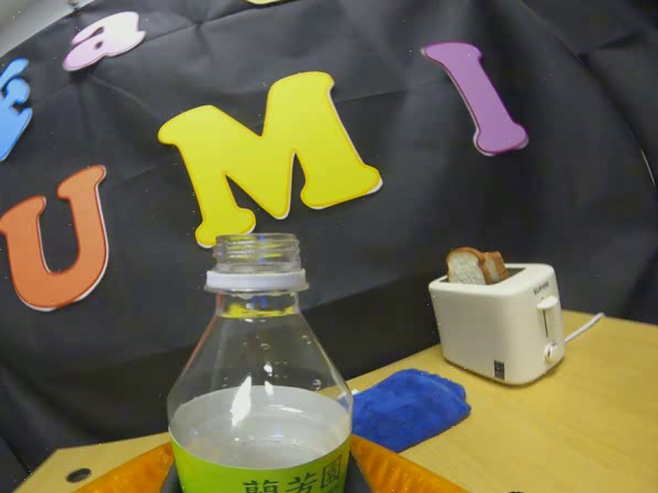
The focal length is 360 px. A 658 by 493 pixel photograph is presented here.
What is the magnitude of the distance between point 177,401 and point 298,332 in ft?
0.146

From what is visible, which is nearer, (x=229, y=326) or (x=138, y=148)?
(x=229, y=326)

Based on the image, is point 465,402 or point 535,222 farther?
point 535,222

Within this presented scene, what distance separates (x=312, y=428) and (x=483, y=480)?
0.298m

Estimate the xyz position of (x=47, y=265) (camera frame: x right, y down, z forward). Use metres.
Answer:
(-0.513, 0.021, 0.489)

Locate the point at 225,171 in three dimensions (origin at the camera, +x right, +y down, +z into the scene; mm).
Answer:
(-169, -148, 562)

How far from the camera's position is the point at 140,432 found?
1.602 ft

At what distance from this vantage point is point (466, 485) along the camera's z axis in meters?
0.242

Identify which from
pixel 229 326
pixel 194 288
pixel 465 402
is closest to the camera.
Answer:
pixel 229 326

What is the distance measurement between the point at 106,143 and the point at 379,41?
604 mm

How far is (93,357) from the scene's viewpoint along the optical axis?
47.5 centimetres

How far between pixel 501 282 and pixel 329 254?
278 millimetres

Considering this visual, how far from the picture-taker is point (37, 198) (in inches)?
20.12

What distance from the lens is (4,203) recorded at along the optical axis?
1.634ft

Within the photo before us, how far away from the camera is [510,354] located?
0.389m

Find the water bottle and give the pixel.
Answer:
(259, 421)

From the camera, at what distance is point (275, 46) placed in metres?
0.600

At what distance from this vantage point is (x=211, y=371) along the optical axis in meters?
0.087
